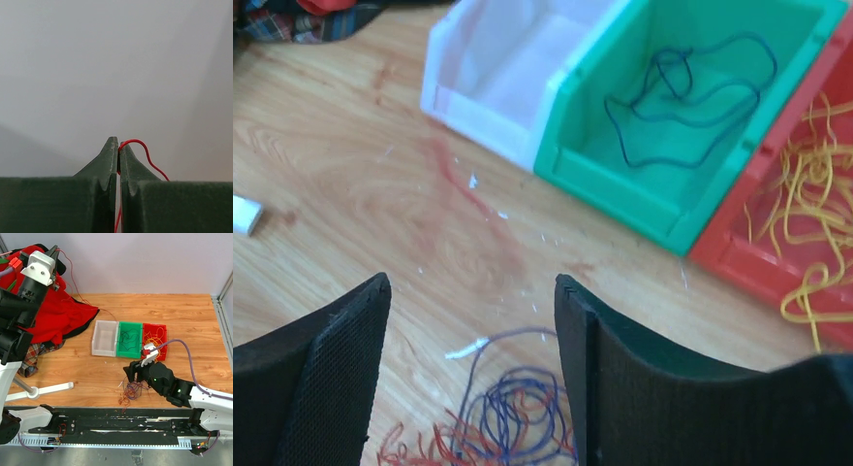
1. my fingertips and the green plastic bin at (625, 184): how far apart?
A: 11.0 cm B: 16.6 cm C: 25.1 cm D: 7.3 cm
B
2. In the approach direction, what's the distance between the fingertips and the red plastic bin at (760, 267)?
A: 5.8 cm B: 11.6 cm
A
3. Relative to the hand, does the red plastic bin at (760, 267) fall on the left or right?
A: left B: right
B
